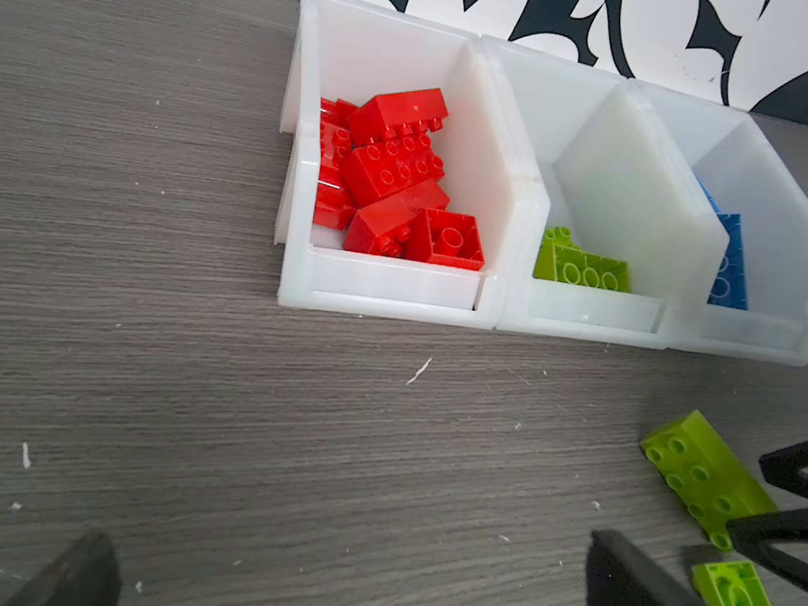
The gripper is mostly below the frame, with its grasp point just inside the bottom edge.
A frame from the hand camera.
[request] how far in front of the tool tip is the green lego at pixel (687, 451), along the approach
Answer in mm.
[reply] 134 mm.
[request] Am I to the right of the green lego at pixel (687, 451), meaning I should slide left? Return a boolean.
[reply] False
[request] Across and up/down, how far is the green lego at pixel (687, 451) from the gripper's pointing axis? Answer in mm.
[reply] 187 mm right and 106 mm down.
